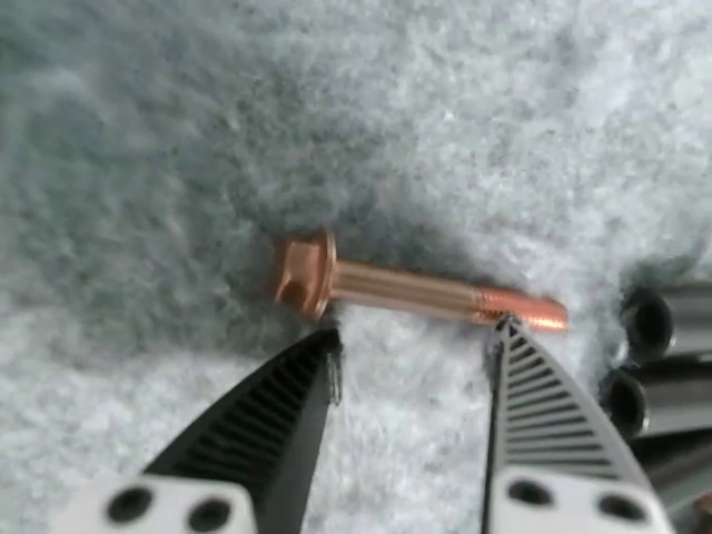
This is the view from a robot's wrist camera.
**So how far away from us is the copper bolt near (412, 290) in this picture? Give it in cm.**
12.1 cm

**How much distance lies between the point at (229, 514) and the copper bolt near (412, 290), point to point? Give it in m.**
0.066 m

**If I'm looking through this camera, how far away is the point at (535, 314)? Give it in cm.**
13.2 cm

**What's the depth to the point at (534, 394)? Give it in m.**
0.099 m

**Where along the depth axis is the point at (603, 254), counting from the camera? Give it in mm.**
137 mm

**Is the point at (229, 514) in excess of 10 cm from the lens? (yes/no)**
No

